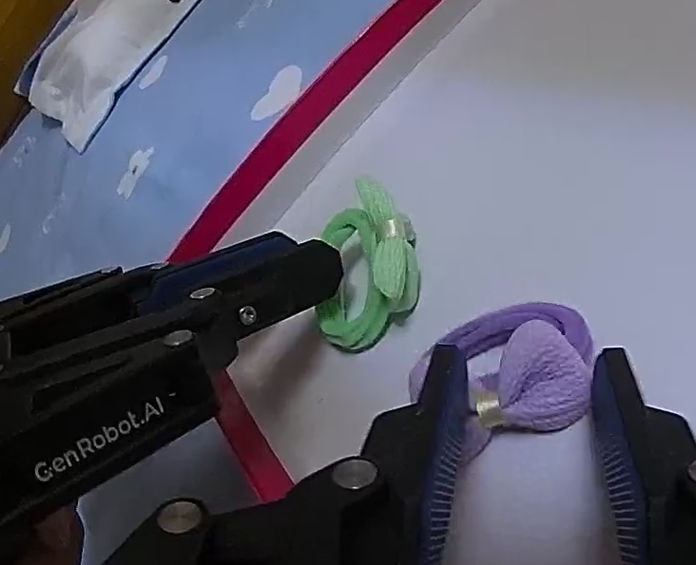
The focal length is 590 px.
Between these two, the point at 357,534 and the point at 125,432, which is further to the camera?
the point at 125,432

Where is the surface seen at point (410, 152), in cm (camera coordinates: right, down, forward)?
(2.3, -4.9, 21.8)

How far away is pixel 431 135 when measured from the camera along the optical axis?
216 millimetres

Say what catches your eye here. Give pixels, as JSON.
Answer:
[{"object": "purple bow hair tie", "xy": [541, 368]}, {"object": "green bow hair tie", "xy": [379, 269]}]

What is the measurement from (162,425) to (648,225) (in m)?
0.131

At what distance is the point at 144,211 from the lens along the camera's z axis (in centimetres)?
35.1

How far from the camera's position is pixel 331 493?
0.268ft

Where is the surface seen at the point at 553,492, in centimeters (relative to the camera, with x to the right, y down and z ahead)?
(4.6, 5.2, 12.9)

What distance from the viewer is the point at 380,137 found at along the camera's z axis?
0.770 ft

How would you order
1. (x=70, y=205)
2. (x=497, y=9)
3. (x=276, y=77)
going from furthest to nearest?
(x=70, y=205), (x=276, y=77), (x=497, y=9)

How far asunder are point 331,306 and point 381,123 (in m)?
0.087

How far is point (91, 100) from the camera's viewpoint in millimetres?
529

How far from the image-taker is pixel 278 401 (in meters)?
0.202

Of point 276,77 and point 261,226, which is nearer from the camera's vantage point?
point 261,226

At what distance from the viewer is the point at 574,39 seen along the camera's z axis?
19.2cm

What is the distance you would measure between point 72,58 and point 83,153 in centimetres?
12.2

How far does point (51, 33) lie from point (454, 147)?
82.9 cm

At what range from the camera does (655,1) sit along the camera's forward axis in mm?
174
